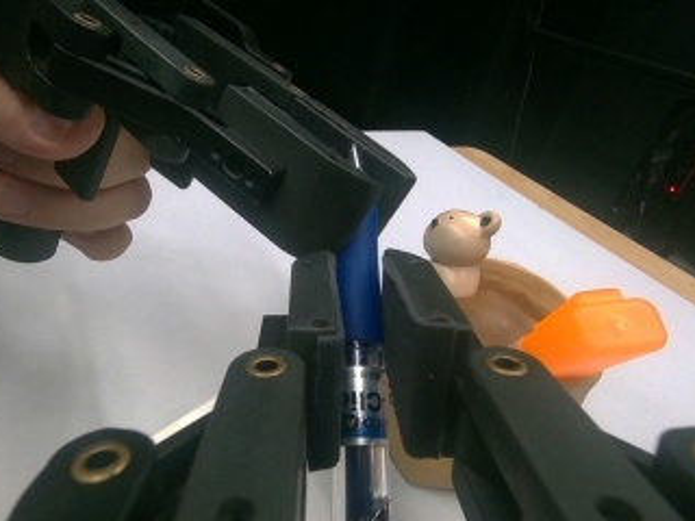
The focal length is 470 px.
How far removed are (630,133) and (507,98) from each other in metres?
0.343

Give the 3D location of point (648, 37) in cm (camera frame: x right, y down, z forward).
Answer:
(74.4, -55.5, 123.6)

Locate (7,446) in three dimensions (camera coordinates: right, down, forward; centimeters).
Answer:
(-13.6, 7.4, 17.6)

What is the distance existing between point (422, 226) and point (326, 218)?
31.5 centimetres

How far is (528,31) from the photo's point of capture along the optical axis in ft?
4.383

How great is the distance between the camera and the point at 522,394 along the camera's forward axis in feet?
0.212

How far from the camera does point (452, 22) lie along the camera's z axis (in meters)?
1.316

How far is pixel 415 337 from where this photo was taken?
73 millimetres

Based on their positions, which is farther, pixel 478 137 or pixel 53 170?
pixel 478 137

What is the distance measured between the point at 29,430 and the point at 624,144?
61.40 inches

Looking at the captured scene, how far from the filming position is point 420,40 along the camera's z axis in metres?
1.294

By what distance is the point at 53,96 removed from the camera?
10.2 centimetres

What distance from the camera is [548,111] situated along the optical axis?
4.582 ft

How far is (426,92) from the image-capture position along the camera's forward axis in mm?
1398

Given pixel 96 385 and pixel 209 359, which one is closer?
pixel 96 385

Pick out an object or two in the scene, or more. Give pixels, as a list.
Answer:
- blue pen (359,285)

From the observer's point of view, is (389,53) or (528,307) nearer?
(528,307)

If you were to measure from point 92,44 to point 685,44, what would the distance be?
152.9 centimetres
